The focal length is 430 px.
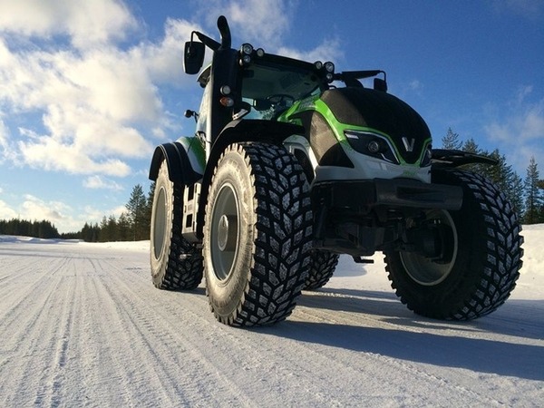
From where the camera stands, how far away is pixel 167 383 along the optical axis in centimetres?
180

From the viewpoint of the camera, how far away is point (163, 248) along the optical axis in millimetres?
5609

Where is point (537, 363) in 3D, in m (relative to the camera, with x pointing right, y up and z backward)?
(1.43, -0.86, -2.32)

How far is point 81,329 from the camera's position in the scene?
281 cm

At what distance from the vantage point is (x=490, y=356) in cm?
242

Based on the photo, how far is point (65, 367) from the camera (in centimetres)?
198

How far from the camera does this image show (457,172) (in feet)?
12.4

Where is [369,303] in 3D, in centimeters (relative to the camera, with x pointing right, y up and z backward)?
(112, -114, -493)

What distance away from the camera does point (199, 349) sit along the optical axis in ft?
7.75

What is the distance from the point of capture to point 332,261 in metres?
5.95

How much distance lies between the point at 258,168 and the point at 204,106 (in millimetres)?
2579

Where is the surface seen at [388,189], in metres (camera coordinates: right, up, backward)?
(0.80, 0.10, -2.96)

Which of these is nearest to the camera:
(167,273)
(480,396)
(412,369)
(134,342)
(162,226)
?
(480,396)

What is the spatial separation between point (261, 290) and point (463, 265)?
1826 mm

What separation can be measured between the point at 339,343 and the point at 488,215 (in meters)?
1.72

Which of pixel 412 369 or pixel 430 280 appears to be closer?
pixel 412 369

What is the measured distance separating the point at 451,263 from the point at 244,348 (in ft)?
7.00

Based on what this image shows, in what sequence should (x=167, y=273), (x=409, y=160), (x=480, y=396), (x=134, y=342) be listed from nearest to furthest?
(x=480, y=396) < (x=134, y=342) < (x=409, y=160) < (x=167, y=273)

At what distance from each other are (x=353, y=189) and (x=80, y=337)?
6.68ft

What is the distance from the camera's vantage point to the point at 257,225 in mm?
2744

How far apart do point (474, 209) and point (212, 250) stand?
2180 millimetres

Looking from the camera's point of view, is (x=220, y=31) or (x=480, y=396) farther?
(x=220, y=31)

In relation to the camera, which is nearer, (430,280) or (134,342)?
(134,342)
